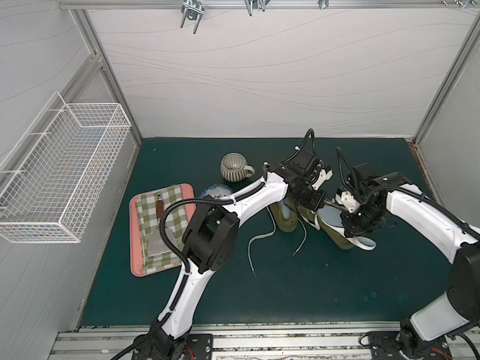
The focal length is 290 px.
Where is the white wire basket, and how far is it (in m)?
(49, 189), 0.692 m
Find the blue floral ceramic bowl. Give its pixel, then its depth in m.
(214, 190), 1.031 m
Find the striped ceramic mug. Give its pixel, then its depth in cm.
(234, 166), 114.2 cm
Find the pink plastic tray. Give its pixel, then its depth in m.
(187, 191), 1.063 m
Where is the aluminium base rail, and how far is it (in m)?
(67, 353), 0.760 m
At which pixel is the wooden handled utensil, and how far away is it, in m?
(159, 207), 1.007 m
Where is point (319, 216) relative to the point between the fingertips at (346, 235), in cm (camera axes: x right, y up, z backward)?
-7.3, 4.9, -4.9
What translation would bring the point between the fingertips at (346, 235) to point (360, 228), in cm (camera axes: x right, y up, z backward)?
0.9, 4.2, 9.6
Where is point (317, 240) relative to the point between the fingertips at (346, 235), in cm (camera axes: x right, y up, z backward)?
-7.3, -3.3, -7.5
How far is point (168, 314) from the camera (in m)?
0.620
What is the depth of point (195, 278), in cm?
58.6
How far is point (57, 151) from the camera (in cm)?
74.0
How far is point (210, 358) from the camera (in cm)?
73.7
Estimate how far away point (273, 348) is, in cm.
76.9
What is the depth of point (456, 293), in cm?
48.4
